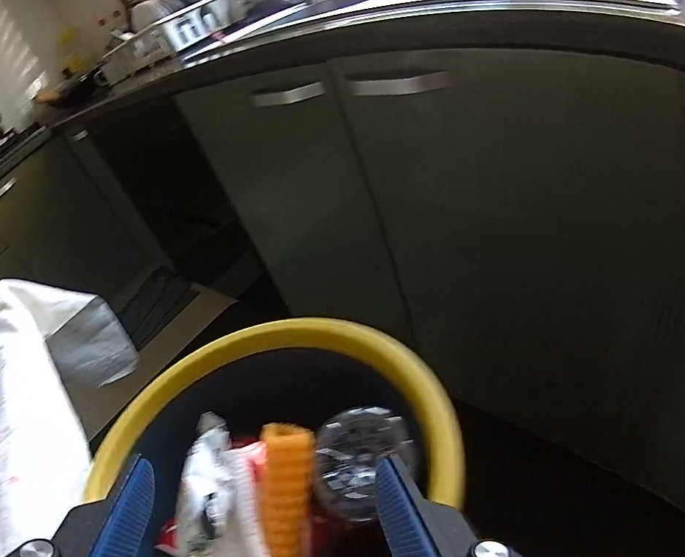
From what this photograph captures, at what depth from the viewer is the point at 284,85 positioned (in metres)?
0.59

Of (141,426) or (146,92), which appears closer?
(141,426)

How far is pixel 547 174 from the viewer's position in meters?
0.43

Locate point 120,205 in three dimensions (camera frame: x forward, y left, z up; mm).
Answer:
(1432, 756, 279)

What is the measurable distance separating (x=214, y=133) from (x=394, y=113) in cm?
39.7

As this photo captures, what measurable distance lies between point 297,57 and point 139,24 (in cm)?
106.9

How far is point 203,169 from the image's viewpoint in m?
0.90

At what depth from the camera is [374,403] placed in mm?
271

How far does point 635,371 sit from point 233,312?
1.16 meters

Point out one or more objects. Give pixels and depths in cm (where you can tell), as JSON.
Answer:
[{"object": "bin", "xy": [195, 379], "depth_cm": 30.1}, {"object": "silver wrapper", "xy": [206, 489]}, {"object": "crushed clear bottle", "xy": [357, 460]}]

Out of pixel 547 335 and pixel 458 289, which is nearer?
pixel 547 335

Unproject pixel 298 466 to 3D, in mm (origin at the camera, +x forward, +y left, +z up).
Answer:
(223, 21, -98)

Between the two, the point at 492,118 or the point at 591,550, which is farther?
the point at 591,550

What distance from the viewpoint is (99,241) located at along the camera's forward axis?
1.50 meters

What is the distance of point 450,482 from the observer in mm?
184

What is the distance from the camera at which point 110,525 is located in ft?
0.24

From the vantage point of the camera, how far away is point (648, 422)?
20.72 inches

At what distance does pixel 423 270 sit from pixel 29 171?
1.36m
